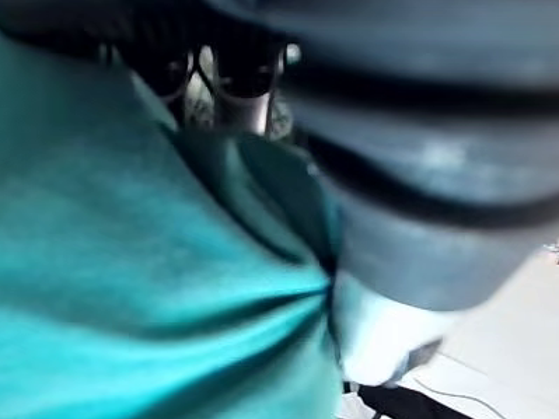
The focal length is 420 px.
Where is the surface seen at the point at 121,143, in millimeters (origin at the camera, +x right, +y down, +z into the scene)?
(-31, -13, 80)

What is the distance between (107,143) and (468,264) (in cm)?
6.7

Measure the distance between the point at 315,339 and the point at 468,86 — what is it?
5.2 cm

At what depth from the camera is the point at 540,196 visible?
61mm

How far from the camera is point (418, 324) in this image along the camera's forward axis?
0.08 metres

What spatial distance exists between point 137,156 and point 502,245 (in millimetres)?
62

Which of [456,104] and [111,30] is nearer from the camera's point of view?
[456,104]

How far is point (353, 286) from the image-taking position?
0.08 meters

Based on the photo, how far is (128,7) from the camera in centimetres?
7.0

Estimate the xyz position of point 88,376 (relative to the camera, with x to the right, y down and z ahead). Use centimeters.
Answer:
(-3.7, 3.2, 7.6)

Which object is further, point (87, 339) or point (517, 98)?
point (87, 339)

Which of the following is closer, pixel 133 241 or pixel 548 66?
pixel 548 66

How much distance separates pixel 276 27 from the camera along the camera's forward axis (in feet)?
0.21

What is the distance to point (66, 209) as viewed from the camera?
0.255ft

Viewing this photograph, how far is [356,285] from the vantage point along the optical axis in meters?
0.08

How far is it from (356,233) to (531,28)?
0.03 metres

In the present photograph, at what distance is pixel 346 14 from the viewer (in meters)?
0.05

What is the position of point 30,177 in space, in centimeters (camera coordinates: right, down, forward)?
(-5.0, -0.6, 7.9)

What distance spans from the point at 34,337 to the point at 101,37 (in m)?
0.06

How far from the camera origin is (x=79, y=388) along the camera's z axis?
0.255 ft

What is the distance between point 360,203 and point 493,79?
2.2 cm
